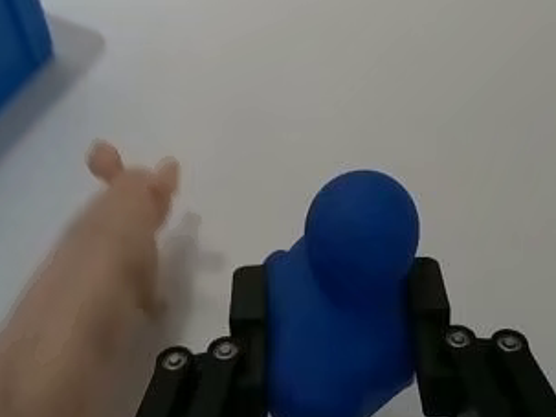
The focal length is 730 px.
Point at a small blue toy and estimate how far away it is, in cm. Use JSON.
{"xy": [342, 351], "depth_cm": 15.4}
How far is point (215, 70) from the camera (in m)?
0.314
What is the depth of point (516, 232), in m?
0.252
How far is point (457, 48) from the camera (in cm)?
32.3
